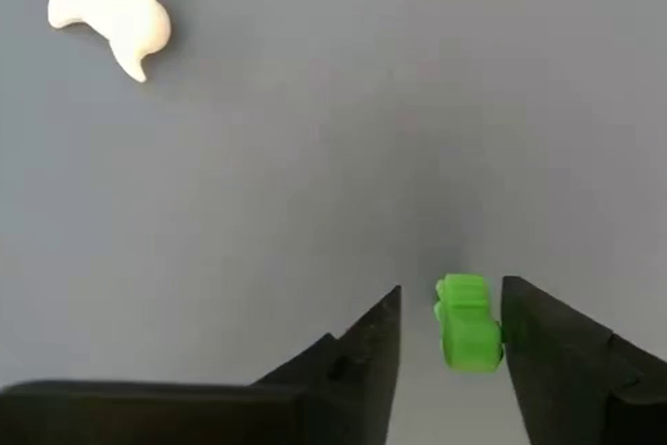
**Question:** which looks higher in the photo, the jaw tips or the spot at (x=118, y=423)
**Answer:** the jaw tips

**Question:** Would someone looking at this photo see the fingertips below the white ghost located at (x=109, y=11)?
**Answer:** yes

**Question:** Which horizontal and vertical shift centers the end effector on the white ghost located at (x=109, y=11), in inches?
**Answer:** 3.0 inches left, 2.6 inches up

